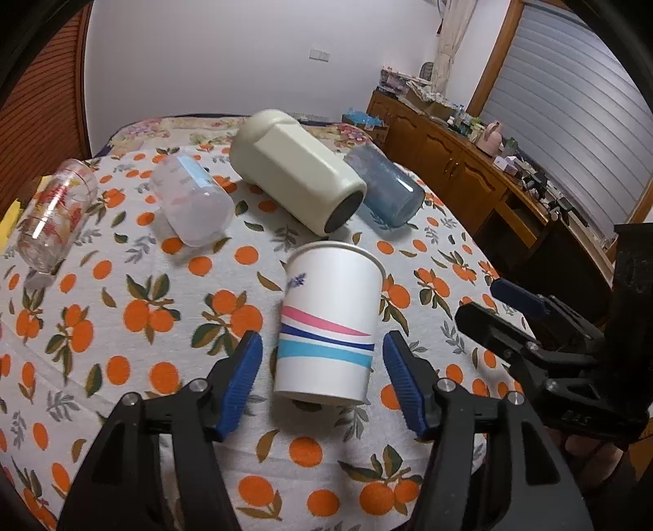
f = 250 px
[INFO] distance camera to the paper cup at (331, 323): 12 cm.
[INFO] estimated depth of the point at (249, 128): 21 cm.
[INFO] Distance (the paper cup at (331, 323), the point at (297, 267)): 4 cm.
